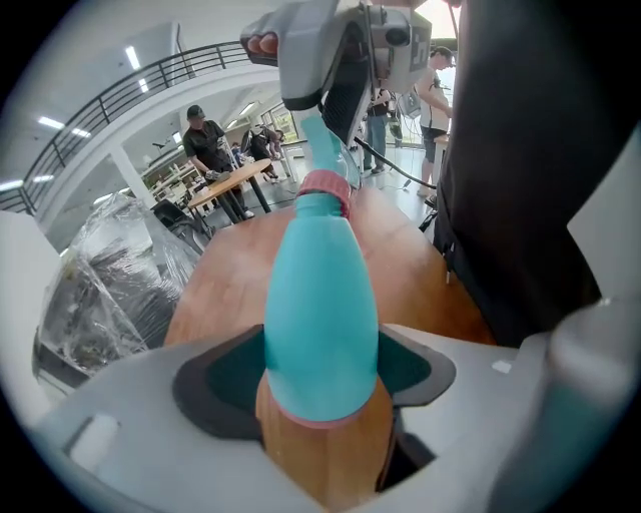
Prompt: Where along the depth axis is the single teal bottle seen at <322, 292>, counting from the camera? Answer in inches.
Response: 2.6 inches

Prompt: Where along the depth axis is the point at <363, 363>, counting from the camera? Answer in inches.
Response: 2.6 inches

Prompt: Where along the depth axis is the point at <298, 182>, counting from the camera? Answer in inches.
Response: 108.0 inches

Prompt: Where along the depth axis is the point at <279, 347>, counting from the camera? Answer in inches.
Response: 2.6 inches

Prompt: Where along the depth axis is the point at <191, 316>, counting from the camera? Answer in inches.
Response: 9.9 inches

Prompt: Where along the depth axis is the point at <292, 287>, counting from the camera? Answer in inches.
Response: 2.7 inches

